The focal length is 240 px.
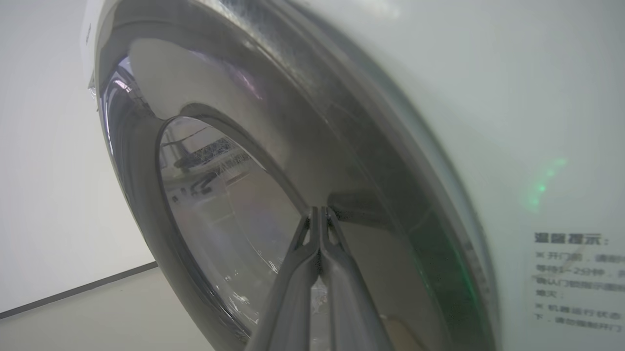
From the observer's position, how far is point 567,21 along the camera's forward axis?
0.210 ft

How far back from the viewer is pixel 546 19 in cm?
6.2
